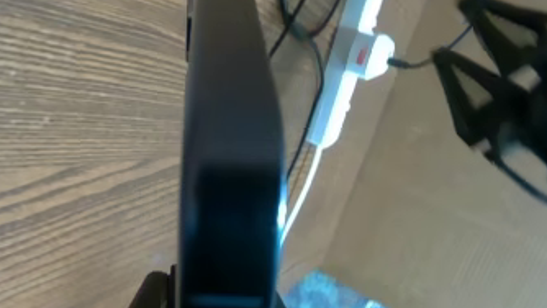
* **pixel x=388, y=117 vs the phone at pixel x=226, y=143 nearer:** the phone at pixel x=226, y=143
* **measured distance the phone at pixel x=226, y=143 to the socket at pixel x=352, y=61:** 57 centimeters
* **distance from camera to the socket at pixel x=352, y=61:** 61 centimeters
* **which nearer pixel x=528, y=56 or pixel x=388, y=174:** pixel x=528, y=56
